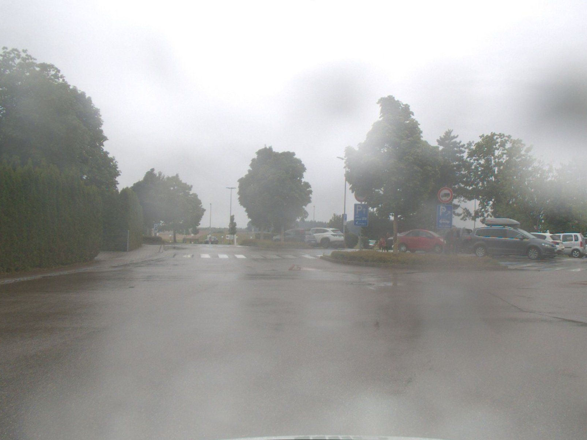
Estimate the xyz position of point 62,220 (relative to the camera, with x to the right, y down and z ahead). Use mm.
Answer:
(-7631, 8, 19834)

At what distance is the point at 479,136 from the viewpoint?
75856mm

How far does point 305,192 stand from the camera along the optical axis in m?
44.5

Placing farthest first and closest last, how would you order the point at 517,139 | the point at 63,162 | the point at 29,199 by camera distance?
1. the point at 517,139
2. the point at 63,162
3. the point at 29,199

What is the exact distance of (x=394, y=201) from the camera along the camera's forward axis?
2335cm

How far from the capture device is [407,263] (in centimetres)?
2222

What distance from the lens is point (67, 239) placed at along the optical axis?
66.2 ft

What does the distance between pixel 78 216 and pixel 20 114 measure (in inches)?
320

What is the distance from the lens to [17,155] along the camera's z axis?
26704mm

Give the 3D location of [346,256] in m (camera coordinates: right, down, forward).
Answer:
(2.21, 1.46, 24.40)

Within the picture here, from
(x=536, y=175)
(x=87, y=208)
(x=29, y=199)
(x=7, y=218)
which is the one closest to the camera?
(x=7, y=218)

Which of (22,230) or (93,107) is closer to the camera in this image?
(22,230)

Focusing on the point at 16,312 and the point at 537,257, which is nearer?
the point at 16,312

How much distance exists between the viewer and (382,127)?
2347cm

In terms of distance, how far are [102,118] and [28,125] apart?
18983 millimetres

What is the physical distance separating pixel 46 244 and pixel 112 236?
32.1 feet

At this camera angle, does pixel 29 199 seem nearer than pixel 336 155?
Yes

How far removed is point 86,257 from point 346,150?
1098 cm

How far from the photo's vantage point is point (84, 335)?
8.01m

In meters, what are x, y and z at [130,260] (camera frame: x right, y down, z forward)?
(-6.39, 1.53, 23.38)

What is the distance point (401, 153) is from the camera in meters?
23.5

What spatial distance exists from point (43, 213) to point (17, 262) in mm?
1877

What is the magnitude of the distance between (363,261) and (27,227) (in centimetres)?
1198
